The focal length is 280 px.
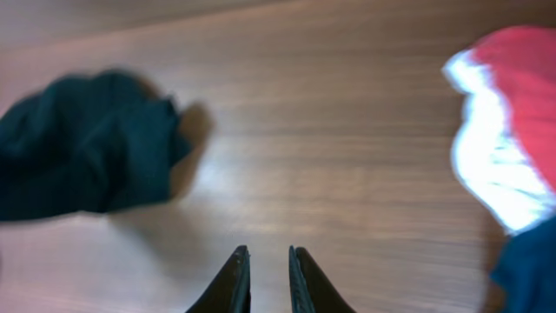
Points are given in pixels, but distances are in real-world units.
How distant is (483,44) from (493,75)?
0.168ft

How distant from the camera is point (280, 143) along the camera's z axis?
17.62 inches

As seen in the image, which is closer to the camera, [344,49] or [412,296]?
[412,296]

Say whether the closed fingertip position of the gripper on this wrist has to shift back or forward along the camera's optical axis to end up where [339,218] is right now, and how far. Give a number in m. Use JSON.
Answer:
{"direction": "forward", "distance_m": 0.316}

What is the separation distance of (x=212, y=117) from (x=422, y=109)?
0.329 meters

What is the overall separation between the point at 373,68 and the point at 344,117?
88 mm

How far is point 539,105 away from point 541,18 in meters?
0.148

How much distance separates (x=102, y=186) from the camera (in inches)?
17.93

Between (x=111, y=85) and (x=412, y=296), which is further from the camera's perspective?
(x=111, y=85)

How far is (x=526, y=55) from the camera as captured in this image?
1.139ft

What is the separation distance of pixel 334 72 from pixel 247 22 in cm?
18.2

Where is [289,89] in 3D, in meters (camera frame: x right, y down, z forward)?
(0.023, -0.106, 0.455)

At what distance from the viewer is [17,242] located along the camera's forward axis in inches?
21.64

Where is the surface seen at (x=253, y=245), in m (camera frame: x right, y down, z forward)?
(-0.034, 0.139, 0.436)

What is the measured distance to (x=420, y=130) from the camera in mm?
400

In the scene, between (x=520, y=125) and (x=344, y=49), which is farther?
(x=344, y=49)

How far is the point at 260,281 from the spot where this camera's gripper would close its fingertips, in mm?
367

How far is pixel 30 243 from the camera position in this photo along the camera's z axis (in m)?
0.541

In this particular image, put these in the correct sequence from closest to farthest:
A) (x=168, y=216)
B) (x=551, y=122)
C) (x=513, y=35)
(x=551, y=122), (x=513, y=35), (x=168, y=216)

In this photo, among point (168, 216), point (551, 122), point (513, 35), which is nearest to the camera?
point (551, 122)

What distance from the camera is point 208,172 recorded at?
1.544ft

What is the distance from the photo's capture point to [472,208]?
37.2 centimetres

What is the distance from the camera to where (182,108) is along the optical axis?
1.638ft

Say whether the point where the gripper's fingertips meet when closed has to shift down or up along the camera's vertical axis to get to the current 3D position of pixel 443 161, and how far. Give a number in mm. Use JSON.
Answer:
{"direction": "up", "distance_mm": 27}

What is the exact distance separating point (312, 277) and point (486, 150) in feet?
1.287

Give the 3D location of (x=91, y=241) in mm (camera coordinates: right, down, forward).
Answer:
(-334, 156, 508)

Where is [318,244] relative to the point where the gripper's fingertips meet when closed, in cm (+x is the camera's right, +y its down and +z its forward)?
(6.3, 9.6, 31.8)
